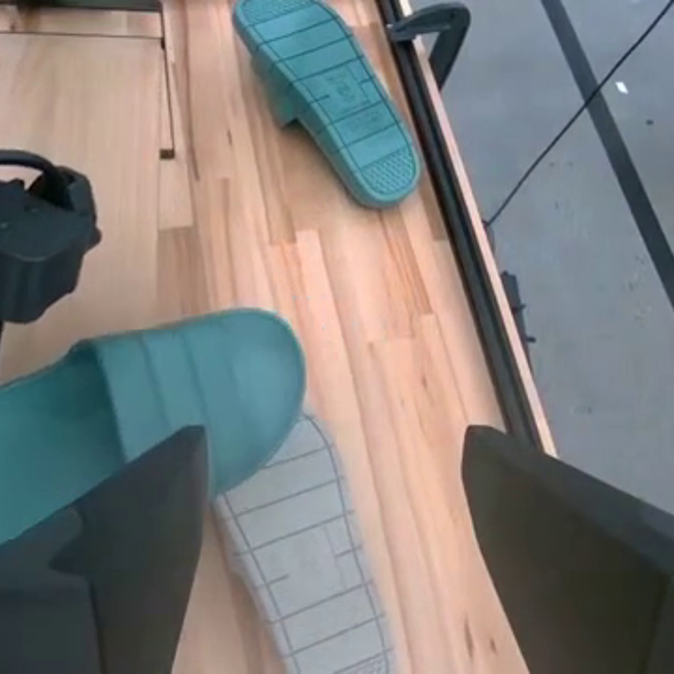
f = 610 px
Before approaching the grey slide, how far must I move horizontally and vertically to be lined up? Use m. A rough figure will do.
Depth aside, aligning with the grey slide needs a move of 0.00 m to the left and 0.23 m down.
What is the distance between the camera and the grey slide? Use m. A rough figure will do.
The camera sees the grey slide at a depth of 0.44 m.
